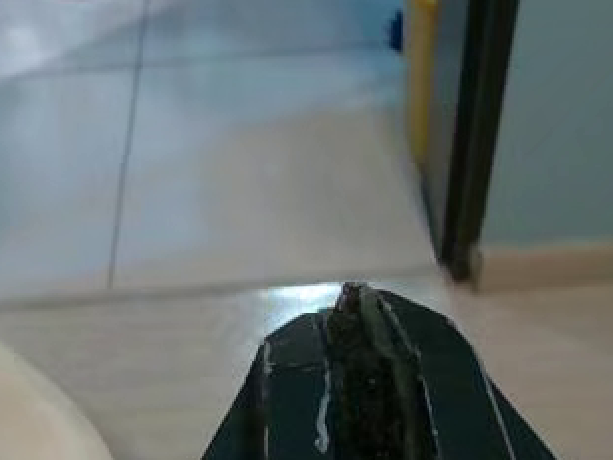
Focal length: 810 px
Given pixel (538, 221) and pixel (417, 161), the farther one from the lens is pixel (417, 161).
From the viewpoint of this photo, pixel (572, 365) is 91.8 centimetres away.
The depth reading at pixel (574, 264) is 97.3 centimetres.
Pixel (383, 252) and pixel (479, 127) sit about 24.7 centimetres from each other.
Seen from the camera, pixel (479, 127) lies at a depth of 83.8 centimetres.
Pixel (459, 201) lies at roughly 92.1 centimetres from the camera.
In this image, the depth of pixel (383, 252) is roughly 103.1 centimetres.
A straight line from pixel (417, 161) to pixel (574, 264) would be 25.9 centimetres long.
